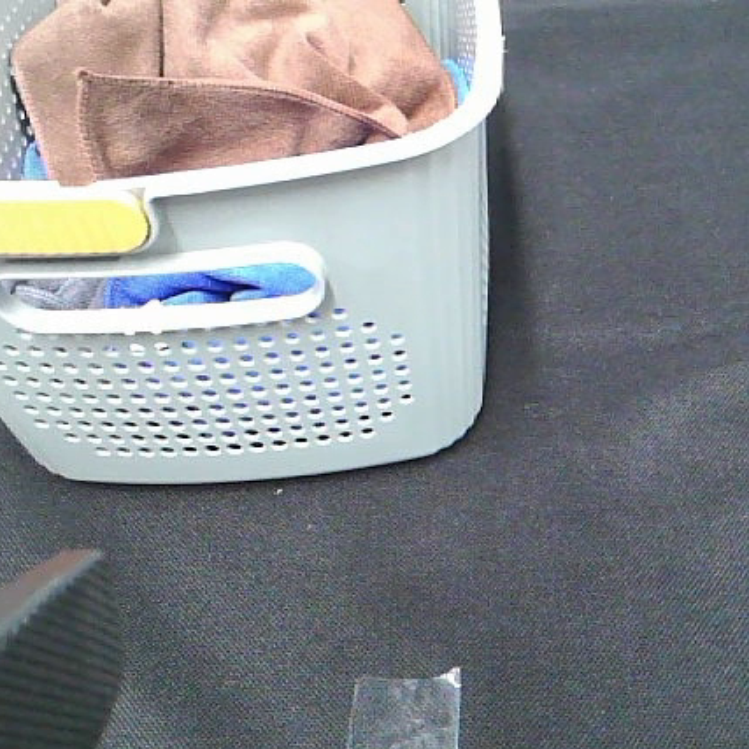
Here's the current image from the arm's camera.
Q1. How far left or right should I steer the arm to line up with the yellow strip near [23, 223]?
A1. 5.5 inches left.

Q2. Does the towel near [241, 79] lie closer than 20 inches to the tips of the claw?
A2. Yes.

Q3. Please tell me how far I should go up or down in the tool frame to center on the yellow strip near [23, 223].
A3. 0.8 inches up.

